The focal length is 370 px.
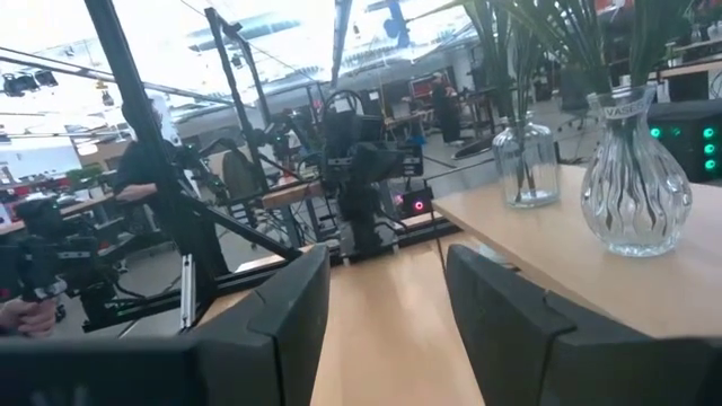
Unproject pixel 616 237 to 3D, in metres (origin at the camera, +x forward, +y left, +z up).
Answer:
(0.247, -0.178, -0.026)

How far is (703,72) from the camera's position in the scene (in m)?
3.063

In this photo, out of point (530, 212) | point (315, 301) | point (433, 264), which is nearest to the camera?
point (315, 301)

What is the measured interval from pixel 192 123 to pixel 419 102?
2639 mm

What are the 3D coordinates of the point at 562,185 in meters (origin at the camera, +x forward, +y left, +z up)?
(0.431, -0.245, 0.018)

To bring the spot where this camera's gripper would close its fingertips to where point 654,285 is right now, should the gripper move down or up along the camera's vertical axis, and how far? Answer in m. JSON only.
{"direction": "down", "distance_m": 0.032}

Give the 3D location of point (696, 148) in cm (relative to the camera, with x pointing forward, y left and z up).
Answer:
(287.7, -272.1, 41.7)

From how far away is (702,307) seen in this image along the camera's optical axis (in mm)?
183

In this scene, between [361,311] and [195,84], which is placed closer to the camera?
[361,311]

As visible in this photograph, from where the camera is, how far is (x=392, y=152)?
0.576m

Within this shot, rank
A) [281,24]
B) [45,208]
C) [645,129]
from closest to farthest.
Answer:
1. [645,129]
2. [45,208]
3. [281,24]

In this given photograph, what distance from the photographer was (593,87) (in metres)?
0.238

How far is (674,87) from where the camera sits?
3.287 meters

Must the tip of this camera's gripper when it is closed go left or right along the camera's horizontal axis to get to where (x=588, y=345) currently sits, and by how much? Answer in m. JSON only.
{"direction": "right", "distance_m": 0.023}

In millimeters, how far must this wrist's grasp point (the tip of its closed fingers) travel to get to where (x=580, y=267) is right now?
204

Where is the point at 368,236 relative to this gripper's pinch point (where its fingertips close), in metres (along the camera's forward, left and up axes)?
(0.647, -0.010, -0.056)

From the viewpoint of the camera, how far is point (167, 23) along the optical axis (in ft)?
12.830

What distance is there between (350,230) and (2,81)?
5.097 metres

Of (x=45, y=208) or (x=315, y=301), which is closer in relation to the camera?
(x=315, y=301)

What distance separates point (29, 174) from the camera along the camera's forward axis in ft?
13.079

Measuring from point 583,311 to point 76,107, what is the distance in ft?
17.617

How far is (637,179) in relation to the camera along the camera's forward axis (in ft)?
0.750

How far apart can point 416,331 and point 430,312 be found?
43mm

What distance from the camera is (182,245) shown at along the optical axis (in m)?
0.743

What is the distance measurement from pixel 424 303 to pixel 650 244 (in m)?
0.336

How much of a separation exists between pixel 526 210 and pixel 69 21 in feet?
16.656

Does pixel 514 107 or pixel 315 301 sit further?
pixel 514 107
